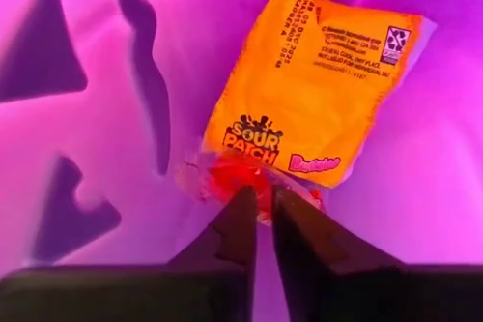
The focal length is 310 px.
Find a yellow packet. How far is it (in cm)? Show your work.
Location: (311, 98)
Edge pixels: (277, 168), (352, 7)
Apparent size = √((352 − 277)² + (168 − 7)²) = 178 px
Physical size ≈ 6.4 cm
Depth = focal length × physical size ÷ apparent size = 310 × 6.4 ÷ 178 = 11.1 cm
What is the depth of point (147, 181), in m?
0.138
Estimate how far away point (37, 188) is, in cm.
12.4
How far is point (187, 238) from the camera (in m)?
0.132
